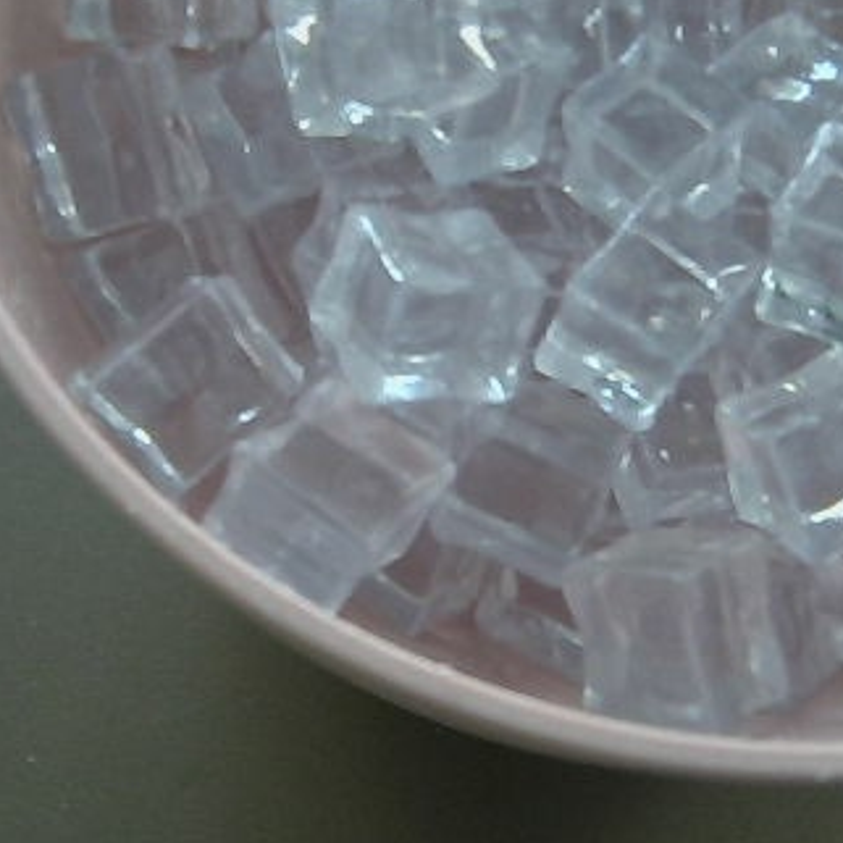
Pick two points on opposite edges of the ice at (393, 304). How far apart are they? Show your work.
Actual size ≈ 3.5 cm
Edges: (313, 303), (539, 307)
Size in pixels = √((539 - 313)² + (307 - 303)²) = 226 px
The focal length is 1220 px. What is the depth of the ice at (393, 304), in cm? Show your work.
Depth = focal length · actual size / size in pixels = 1220 · 3.5 / 226 = 18.9 cm
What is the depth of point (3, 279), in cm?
16.3
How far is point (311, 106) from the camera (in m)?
0.193
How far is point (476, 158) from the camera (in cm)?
19.6
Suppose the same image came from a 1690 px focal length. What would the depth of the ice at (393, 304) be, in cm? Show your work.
Depth = focal length · actual size / size in pixels = 1690 · 3.5 / 226 = 26.2 cm
